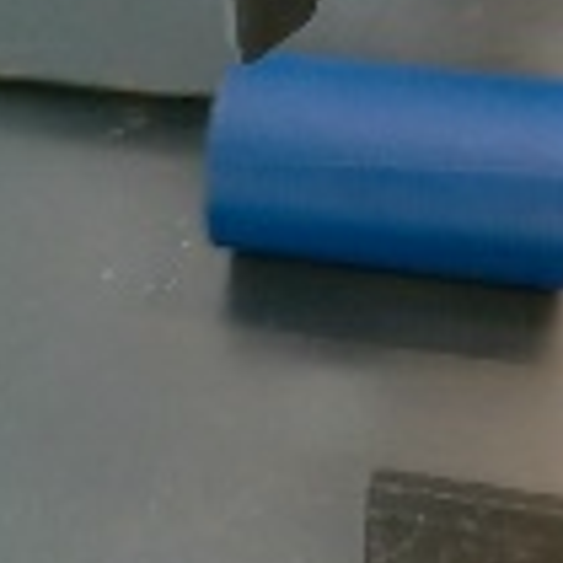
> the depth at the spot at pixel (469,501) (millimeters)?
Approximately 157 millimeters
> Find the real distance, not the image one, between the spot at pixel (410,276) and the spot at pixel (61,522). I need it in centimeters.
Approximately 10.6 centimeters
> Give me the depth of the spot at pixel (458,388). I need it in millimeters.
Approximately 218 millimeters
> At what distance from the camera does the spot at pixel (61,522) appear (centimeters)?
Approximately 21.1 centimeters
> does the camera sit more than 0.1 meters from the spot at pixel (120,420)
Yes
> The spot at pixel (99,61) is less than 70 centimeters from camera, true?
Yes
